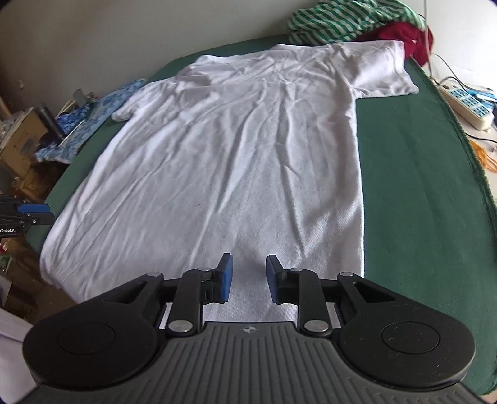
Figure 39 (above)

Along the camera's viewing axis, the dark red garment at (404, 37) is 0.31 m out.
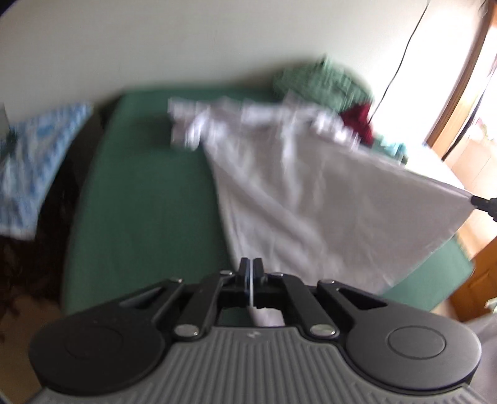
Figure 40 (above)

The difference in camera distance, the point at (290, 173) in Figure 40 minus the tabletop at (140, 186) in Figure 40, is 0.07 m.
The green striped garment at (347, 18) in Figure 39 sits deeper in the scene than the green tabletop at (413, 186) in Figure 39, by 0.18 m.
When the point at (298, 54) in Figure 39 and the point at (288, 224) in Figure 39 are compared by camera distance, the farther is the point at (298, 54) in Figure 39.
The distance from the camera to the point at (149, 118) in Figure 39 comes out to 0.41 m.
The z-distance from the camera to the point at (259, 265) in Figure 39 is 0.18 m.
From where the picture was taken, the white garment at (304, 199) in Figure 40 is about 0.37 m away.
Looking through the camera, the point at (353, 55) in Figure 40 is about 0.68 m away.
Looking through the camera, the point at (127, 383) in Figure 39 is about 0.03 m away.
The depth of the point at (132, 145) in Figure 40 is 0.40 m.
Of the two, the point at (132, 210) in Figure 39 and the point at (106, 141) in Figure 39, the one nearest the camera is the point at (132, 210) in Figure 39.
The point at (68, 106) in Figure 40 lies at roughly 0.49 m from the camera.
